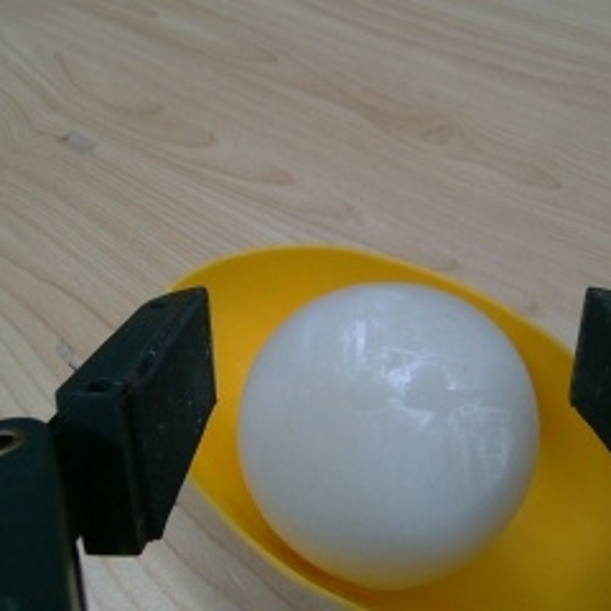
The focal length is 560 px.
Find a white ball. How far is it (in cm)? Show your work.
Location: (390, 431)
Edges: (282, 325), (493, 536)
Span in the image = sqrt((493 - 282)^2 + (536 - 325)^2) = 298 px
Physical span ≈ 6.2 cm
Depth = focal length * physical span / span in the image = 560 * 6.2 / 298 = 11.7 cm
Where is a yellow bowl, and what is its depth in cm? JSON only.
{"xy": [579, 553], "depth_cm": 11.6}
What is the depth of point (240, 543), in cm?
16.3
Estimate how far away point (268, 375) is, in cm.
12.0
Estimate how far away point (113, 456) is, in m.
0.068
